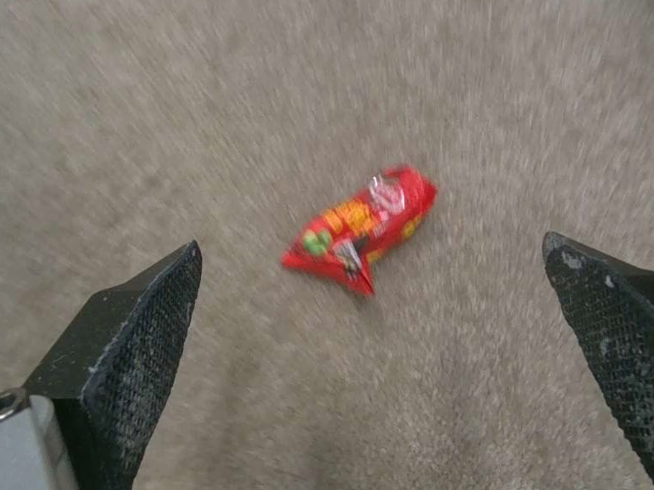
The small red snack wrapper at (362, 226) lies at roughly 8.3 inches from the camera.
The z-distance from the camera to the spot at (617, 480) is 8.1 inches.
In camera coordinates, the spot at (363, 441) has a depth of 8.2 inches.
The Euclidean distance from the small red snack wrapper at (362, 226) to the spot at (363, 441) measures 3.2 inches.
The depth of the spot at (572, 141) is 9.2 inches.
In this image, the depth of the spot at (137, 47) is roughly 9.5 inches.
